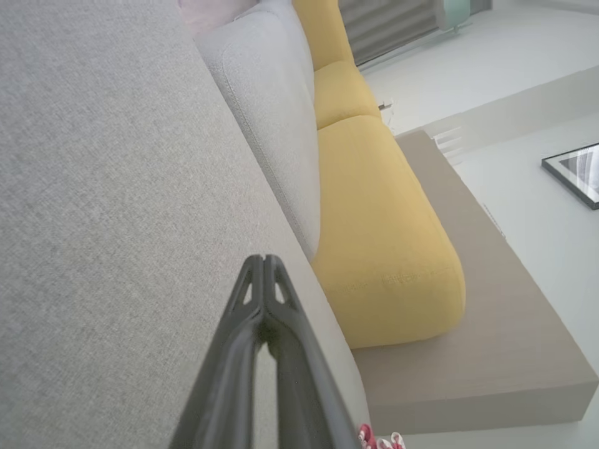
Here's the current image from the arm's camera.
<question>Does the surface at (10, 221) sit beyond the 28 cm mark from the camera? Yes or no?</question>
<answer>no</answer>
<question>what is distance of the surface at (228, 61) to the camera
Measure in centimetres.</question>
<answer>About 56.7 cm.</answer>
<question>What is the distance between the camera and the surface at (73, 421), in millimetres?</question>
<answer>The camera is 116 mm from the surface at (73, 421).</answer>
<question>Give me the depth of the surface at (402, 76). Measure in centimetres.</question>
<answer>Maybe 264.0 cm.</answer>
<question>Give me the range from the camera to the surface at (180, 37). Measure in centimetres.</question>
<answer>Looks like 31.9 cm.</answer>
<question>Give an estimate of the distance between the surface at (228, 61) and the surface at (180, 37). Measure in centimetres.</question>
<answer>Around 26.9 cm.</answer>
